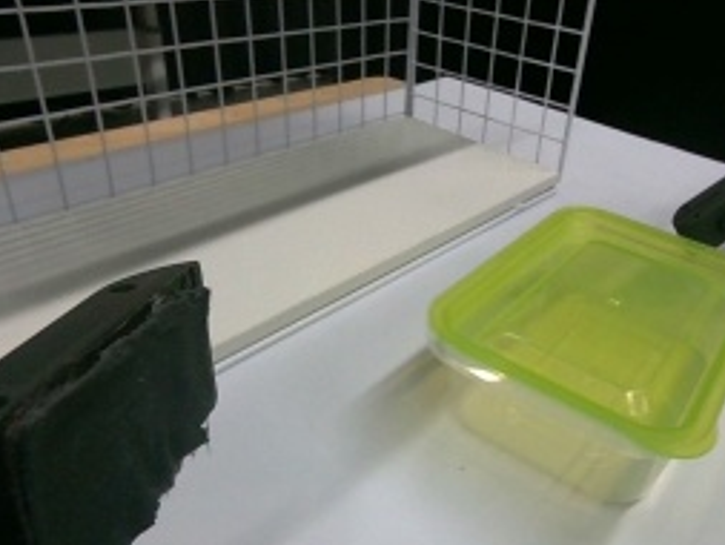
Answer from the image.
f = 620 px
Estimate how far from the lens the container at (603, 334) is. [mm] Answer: 284
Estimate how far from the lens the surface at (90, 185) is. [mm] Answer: 412
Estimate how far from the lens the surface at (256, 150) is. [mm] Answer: 457
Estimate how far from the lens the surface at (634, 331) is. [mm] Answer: 282
